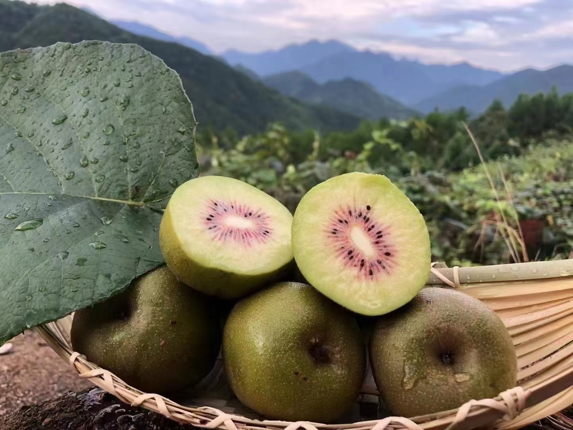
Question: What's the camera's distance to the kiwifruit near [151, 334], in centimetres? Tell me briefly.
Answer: The depth at the kiwifruit near [151, 334] is 24.5 cm.

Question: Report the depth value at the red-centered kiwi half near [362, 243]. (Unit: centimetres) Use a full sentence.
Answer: Relative to the camera, the red-centered kiwi half near [362, 243] sits at a depth of 24.1 cm.

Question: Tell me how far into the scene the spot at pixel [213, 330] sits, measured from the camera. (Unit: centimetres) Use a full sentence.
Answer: Relative to the camera, the spot at pixel [213, 330] sits at a depth of 26.0 cm.

